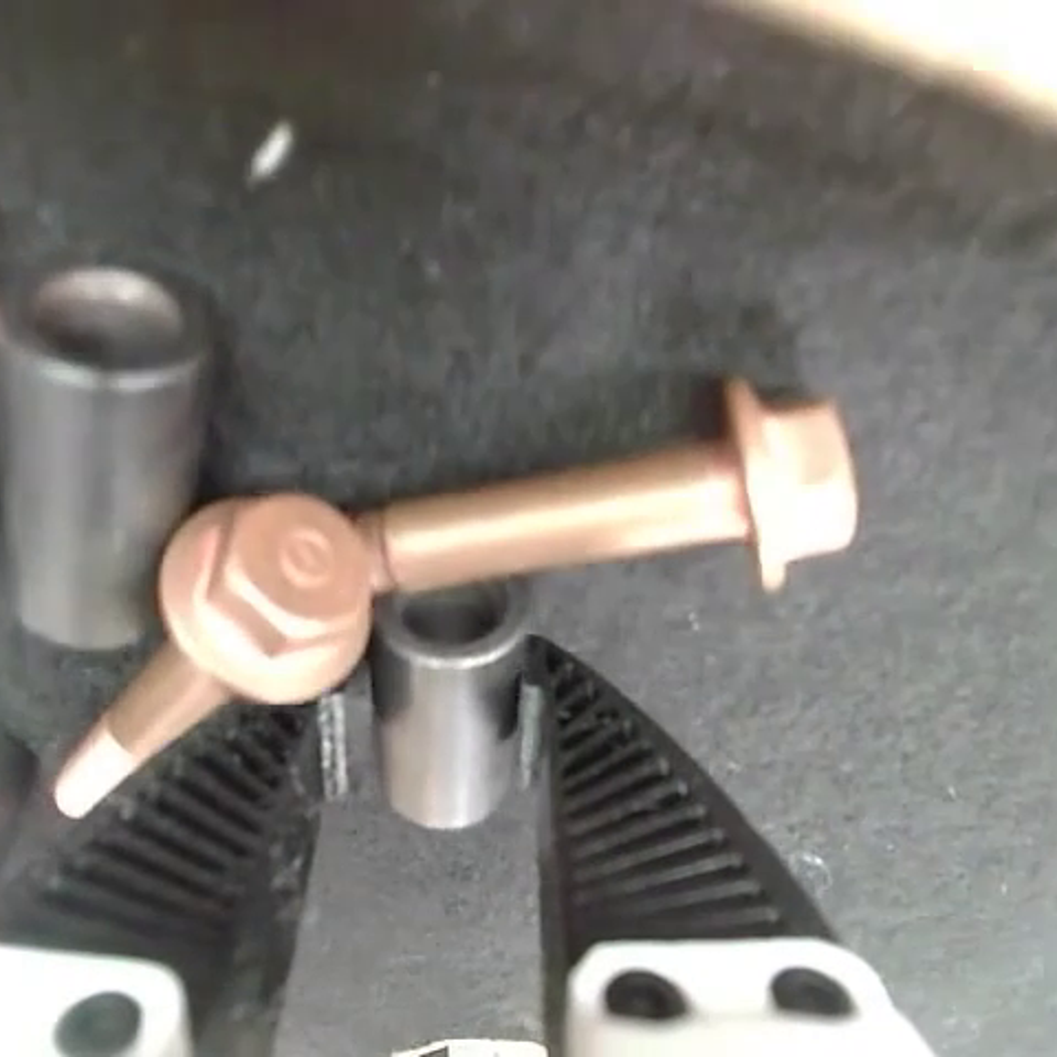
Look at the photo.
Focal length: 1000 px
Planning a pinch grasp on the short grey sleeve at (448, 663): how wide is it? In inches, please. 0.7 in
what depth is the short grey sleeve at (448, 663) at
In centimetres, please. 11.2 cm
